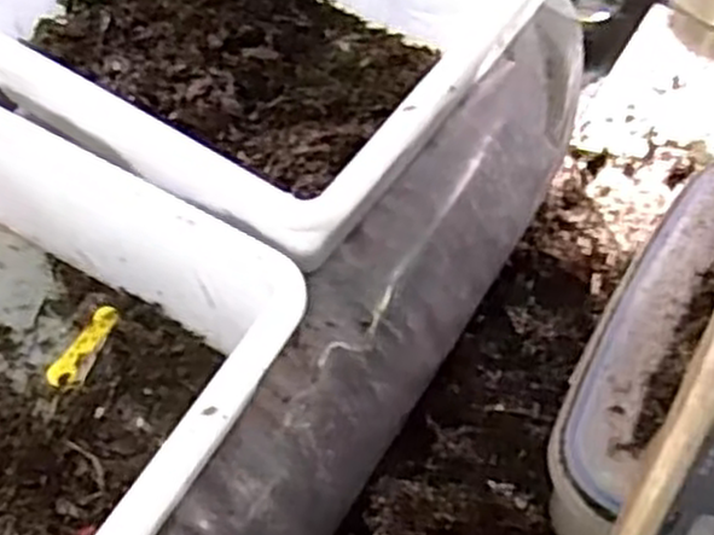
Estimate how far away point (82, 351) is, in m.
0.565
